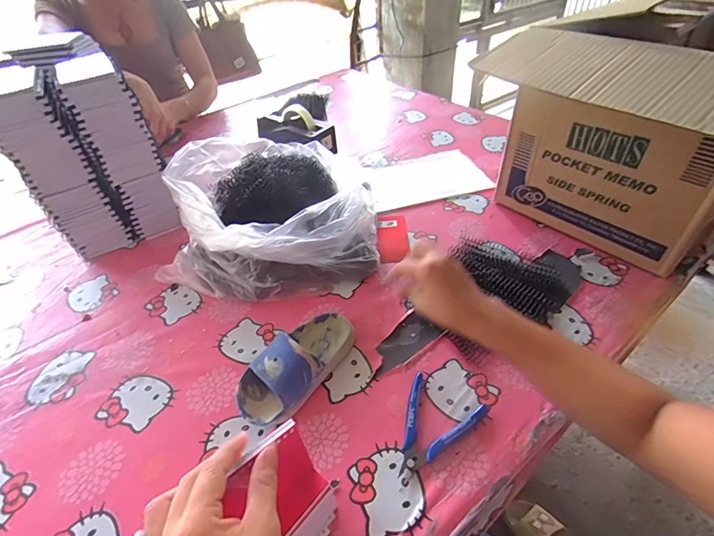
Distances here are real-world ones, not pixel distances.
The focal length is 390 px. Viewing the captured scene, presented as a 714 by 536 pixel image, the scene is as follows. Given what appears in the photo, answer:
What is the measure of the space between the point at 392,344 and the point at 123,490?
1.147 ft

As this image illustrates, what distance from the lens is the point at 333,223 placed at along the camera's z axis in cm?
57.1

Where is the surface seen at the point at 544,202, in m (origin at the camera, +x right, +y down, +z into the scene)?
(0.324, -0.114, 0.667)

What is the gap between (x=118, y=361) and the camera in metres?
0.54

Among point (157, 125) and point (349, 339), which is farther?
point (157, 125)

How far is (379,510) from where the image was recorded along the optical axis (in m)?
0.39

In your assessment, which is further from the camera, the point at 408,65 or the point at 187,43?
the point at 408,65

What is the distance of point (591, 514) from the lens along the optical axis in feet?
3.61

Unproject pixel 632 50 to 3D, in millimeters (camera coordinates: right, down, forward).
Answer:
(328, -259, 460)

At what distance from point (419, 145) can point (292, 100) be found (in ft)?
1.64

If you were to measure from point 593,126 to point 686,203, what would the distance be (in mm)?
157

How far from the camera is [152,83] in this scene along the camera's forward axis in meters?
1.30

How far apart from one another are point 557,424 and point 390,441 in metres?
0.19

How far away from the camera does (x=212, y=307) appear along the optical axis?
603 mm

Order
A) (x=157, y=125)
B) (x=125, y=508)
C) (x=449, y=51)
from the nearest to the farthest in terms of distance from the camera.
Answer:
(x=125, y=508)
(x=157, y=125)
(x=449, y=51)

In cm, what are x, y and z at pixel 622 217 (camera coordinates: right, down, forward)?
(39.9, -7.6, 58.0)

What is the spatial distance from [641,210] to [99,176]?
855 mm

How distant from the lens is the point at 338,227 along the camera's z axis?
0.59 metres

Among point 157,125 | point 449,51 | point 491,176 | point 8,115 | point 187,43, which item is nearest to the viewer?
point 8,115

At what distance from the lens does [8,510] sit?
0.41 meters

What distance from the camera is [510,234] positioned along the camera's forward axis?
68.6cm

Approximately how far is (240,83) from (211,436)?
5.477 ft

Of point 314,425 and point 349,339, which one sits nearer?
point 314,425
